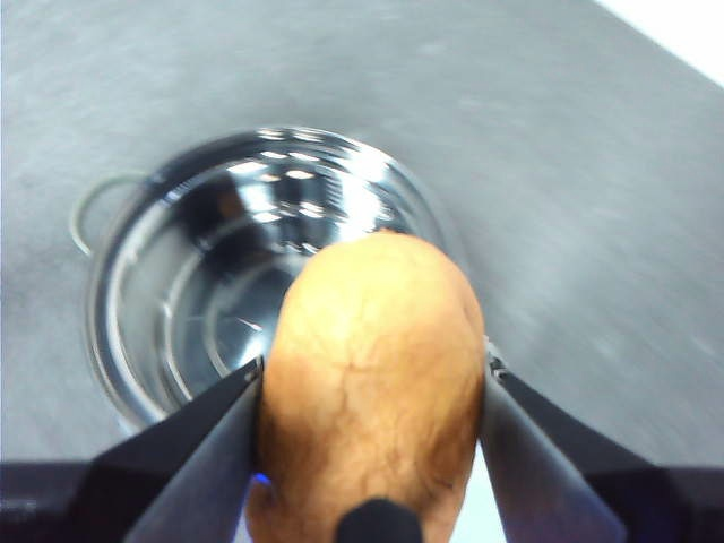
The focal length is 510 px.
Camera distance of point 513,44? 22.7 inches
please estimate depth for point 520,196 20.1 inches
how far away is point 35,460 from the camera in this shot 16.0 inches
